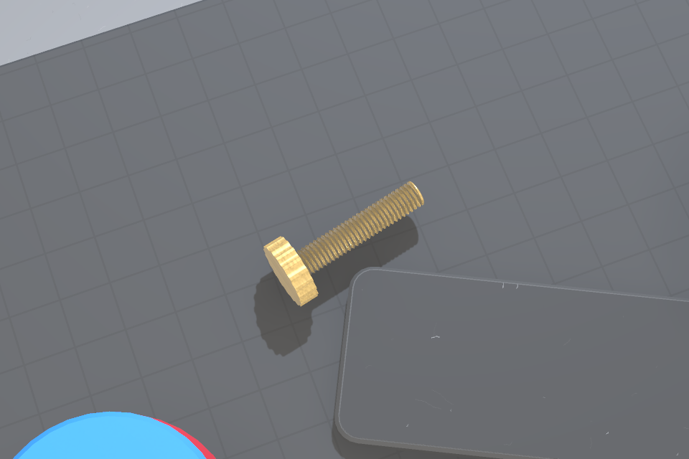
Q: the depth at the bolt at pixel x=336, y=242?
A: Roughly 59.5 cm.
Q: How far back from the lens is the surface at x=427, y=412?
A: Roughly 58.2 cm.
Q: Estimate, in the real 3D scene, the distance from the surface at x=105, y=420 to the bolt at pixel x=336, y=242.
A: Roughly 14.9 cm.
